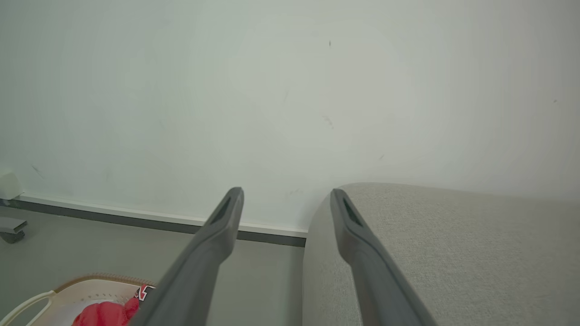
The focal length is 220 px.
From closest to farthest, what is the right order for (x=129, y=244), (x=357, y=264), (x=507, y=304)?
1. (x=357, y=264)
2. (x=507, y=304)
3. (x=129, y=244)

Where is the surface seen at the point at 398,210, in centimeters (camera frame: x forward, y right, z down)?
(36.3, 18.2, 5.1)

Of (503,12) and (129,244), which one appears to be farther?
(129,244)

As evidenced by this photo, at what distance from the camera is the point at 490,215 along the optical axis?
1.120 ft

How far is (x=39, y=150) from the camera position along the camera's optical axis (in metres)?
0.645

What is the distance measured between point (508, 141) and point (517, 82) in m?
0.146

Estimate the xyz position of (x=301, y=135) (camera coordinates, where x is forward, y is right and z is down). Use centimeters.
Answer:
(57.0, 3.3, -11.4)

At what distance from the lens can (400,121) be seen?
1.749 feet

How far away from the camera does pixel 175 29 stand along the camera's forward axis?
1.559 feet

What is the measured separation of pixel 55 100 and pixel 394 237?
2.866 ft

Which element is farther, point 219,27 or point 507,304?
point 219,27

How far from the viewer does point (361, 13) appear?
1.435ft

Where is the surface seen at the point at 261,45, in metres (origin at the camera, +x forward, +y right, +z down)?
(0.480, -0.058, -0.293)

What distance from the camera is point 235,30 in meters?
0.469

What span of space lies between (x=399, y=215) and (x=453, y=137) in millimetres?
344

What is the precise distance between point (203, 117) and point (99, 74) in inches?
10.81

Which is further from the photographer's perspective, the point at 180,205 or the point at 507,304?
the point at 180,205

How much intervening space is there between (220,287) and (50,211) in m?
0.708

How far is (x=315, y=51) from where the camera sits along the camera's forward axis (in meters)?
0.477

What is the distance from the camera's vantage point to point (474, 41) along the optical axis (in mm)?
441

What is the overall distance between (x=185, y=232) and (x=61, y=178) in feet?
1.429

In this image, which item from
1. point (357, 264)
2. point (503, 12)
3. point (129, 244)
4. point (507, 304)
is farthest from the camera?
point (129, 244)

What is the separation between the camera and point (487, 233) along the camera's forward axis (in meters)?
0.303
